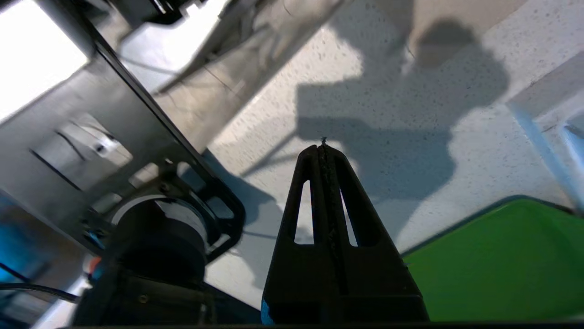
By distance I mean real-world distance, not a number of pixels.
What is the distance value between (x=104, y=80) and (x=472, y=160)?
0.360 meters

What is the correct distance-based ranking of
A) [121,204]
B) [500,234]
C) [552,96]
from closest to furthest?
[552,96] < [121,204] < [500,234]

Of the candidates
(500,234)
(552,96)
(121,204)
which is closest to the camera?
(552,96)

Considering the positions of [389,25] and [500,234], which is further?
[500,234]

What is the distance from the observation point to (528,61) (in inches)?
9.86

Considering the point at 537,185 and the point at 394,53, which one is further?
the point at 537,185

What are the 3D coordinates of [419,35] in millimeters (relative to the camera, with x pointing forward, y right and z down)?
(245, 106, -109)

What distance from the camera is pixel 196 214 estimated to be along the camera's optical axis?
0.297 meters

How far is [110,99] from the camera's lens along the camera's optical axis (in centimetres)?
25.6

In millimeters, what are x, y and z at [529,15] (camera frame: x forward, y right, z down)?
(231, 188, -119)

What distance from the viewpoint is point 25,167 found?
0.899 feet

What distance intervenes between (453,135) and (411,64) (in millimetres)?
88

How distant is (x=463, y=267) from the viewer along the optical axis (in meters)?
0.394

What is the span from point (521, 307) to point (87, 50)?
0.601 metres

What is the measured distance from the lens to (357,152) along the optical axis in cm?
31.3

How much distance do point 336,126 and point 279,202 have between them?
4.64 inches

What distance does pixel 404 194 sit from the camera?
0.339 m

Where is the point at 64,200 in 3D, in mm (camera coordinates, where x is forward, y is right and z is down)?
(295, -229, 35)

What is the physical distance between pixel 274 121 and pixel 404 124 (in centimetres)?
12.9

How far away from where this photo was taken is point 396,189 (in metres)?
0.337

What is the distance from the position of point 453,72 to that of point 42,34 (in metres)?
0.333

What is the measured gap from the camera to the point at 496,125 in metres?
0.286
